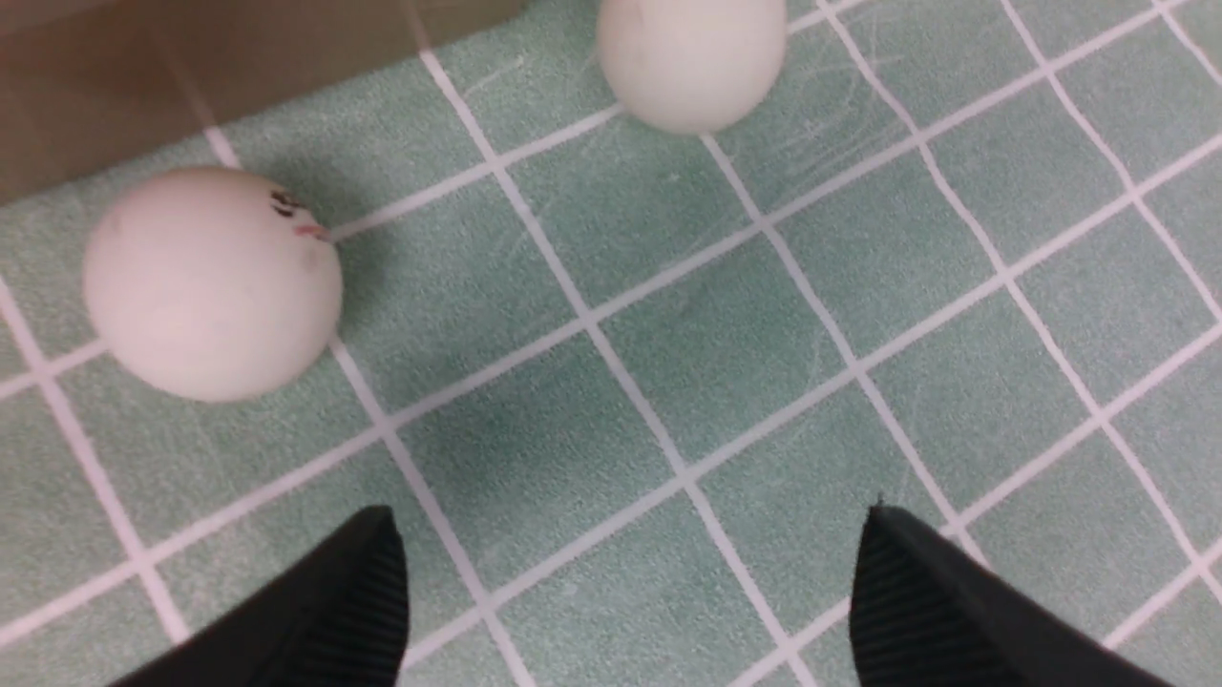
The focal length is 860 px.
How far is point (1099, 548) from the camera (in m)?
0.193
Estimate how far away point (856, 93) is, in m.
0.214
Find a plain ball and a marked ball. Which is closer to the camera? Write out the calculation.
Plain ball: at (693, 58), depth ≈ 17.1 cm
Marked ball: at (212, 283), depth ≈ 13.3 cm
Comparison: 13.3 < 17.1
Answer: marked ball
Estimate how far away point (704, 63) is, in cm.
17.2
